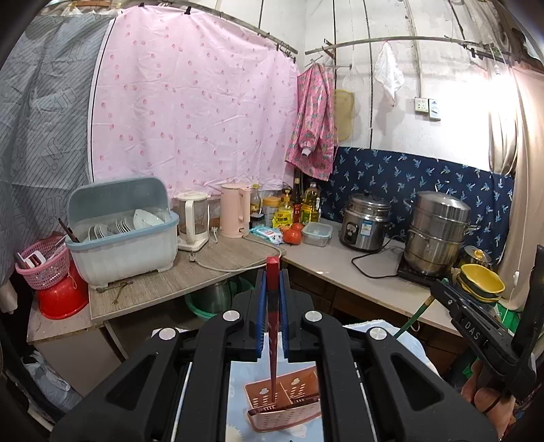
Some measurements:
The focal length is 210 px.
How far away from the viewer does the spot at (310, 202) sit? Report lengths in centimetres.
Roughly 121.6cm.
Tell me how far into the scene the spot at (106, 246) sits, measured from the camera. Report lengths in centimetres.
Depth: 46.1cm.
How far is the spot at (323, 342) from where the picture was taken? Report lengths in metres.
Roughly 0.060m from the viewpoint.
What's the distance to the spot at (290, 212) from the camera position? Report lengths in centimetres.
The camera is 114.3cm from the spot at (290, 212).
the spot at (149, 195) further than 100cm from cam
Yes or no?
no
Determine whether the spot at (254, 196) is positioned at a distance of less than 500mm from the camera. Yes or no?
no
